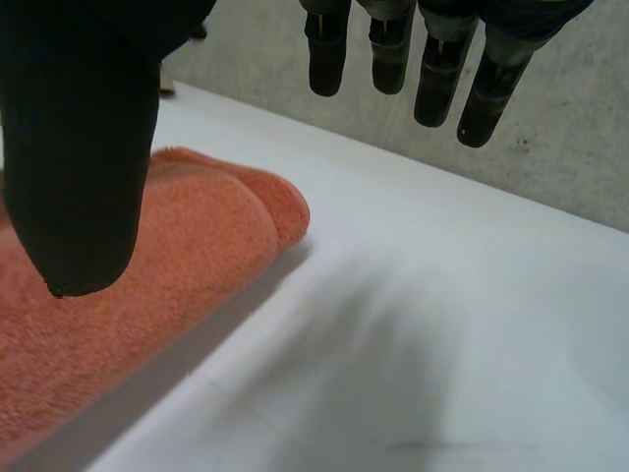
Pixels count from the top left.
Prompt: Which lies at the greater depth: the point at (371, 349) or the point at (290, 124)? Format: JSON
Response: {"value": "point at (290, 124)"}

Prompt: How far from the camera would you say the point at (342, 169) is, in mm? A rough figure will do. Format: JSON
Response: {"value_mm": 518}

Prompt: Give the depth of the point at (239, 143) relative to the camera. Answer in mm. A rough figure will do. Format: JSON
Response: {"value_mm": 540}

